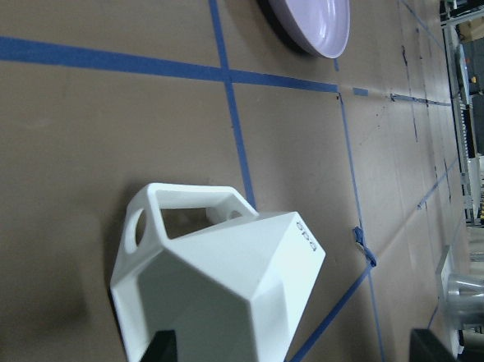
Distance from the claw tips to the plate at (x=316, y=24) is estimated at 14.2 in.
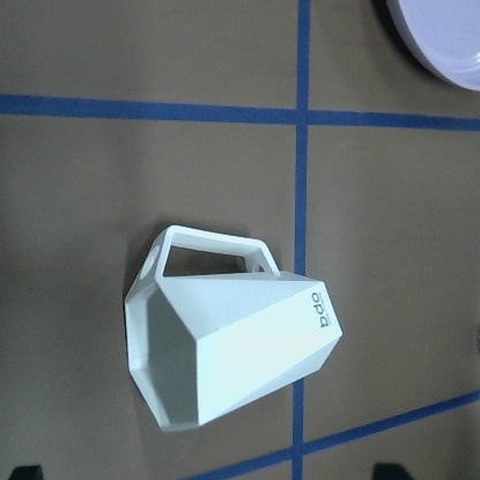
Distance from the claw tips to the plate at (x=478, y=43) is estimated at 16.4 in.
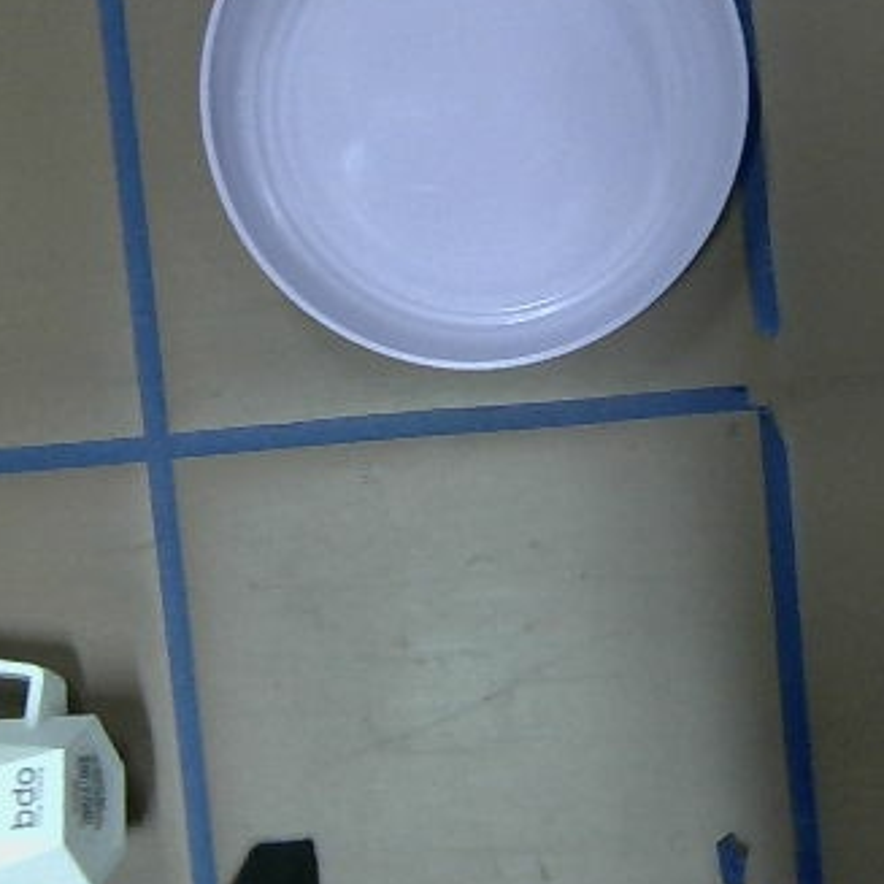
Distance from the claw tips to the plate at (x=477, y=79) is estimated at 14.5 in.
